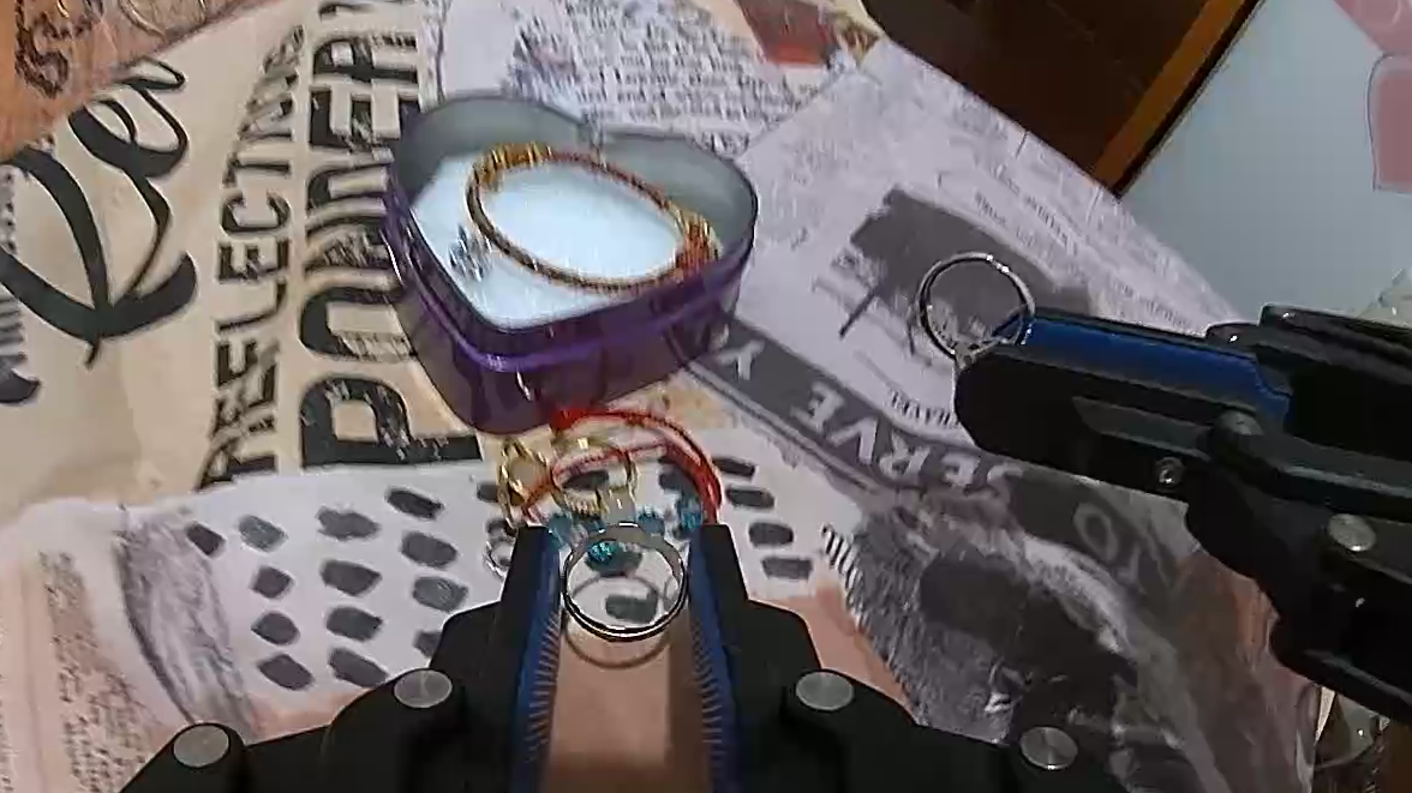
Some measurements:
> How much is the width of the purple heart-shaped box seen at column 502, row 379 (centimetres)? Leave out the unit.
9.0
